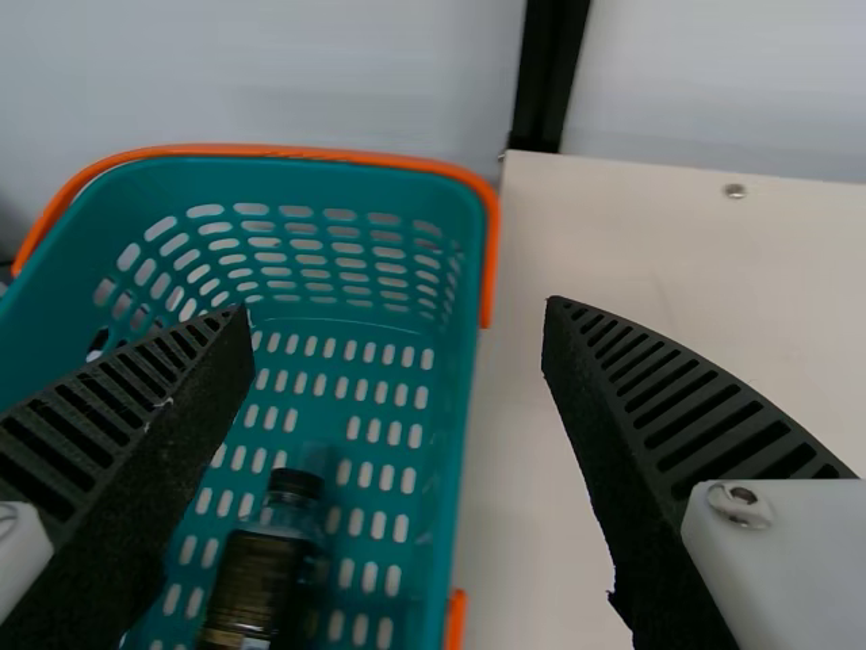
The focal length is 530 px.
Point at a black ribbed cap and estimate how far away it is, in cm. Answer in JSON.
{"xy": [295, 481], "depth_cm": 38.7}
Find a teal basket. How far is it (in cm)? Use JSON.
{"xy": [353, 263], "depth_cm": 44.6}
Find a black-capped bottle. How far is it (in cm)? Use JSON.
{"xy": [268, 576], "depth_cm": 33.7}
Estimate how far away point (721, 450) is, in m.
0.081
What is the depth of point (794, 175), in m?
0.455
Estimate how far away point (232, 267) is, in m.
0.453
